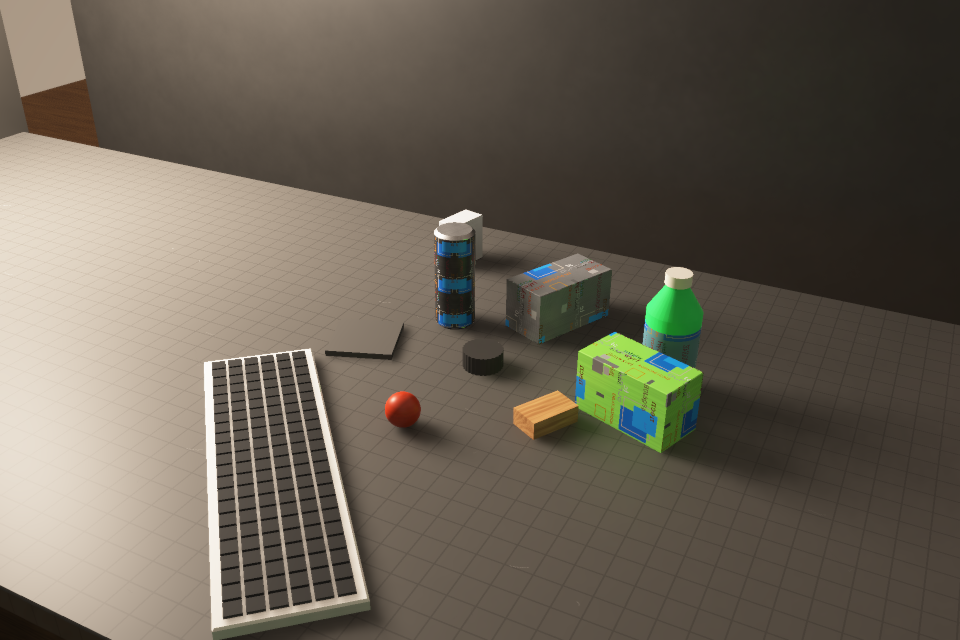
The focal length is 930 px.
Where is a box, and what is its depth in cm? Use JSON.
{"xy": [638, 390], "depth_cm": 98.2}
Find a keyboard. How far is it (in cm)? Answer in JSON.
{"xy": [275, 499], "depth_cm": 89.3}
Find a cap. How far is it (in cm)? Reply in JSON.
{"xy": [482, 357], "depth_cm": 111.5}
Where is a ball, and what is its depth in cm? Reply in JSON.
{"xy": [402, 409], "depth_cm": 100.3}
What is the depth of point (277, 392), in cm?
105.6
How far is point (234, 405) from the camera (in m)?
1.033
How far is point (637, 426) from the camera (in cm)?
100.1
